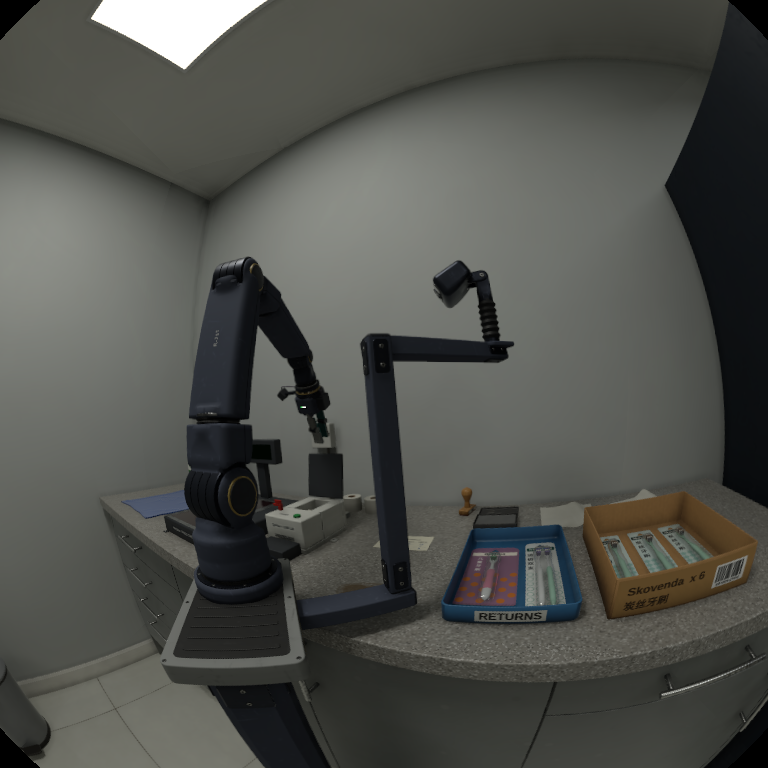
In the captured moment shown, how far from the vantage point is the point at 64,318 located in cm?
84.0

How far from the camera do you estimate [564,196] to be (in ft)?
2.484

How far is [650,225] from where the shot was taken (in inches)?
24.80

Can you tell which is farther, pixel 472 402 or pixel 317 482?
pixel 472 402

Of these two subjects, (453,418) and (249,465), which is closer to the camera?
(453,418)

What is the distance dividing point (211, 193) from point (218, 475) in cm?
206.0

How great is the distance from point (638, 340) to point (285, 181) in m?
1.644

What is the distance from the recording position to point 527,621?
300 mm

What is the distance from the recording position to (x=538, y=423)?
79.7cm

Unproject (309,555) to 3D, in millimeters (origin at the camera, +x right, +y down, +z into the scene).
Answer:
(-167, 385, 612)

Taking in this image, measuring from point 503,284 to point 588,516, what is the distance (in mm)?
673

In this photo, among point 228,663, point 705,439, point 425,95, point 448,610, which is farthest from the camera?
point 425,95

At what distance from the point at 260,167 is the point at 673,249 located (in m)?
1.998

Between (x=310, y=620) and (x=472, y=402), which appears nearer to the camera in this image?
(x=310, y=620)

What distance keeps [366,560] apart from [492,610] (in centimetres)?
32.4

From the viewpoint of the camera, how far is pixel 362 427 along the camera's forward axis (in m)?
1.038

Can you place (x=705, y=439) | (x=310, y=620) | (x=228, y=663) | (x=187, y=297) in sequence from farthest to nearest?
(x=187, y=297) > (x=705, y=439) > (x=310, y=620) > (x=228, y=663)

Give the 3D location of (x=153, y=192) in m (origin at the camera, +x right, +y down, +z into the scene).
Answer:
(-1.357, -1.128, 1.224)

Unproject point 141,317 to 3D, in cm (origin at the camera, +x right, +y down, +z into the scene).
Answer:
(-125.1, -34.3, 123.7)

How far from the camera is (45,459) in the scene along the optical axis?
710 mm

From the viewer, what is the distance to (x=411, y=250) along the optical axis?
3.230 feet

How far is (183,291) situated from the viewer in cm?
148.4

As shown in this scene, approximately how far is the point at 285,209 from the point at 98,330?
42.60 inches
